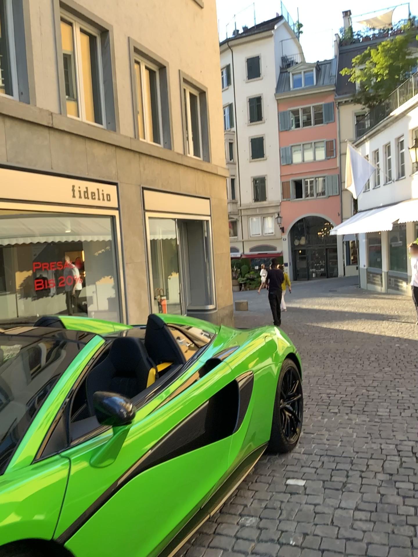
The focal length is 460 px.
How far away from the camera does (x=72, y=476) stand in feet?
5.04

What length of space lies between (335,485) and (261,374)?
794mm

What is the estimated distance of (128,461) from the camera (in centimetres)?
176

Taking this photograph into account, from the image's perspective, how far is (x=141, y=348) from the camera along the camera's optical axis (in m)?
2.82

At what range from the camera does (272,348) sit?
3.25 m

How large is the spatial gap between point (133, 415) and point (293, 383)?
207cm

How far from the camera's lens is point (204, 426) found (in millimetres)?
2352

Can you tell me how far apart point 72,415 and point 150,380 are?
78 centimetres

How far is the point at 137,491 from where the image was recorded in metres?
1.81

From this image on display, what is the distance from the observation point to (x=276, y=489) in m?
2.83

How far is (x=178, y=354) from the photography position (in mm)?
2695

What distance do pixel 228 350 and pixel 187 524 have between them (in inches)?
40.5

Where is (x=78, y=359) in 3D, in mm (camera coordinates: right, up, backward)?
(-552, -369, -1976)

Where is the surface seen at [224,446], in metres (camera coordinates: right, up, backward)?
(0.09, -0.94, -2.51)

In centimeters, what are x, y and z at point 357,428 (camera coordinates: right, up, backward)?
(122, -128, -381)

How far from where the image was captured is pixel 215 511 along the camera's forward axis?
2.59 metres
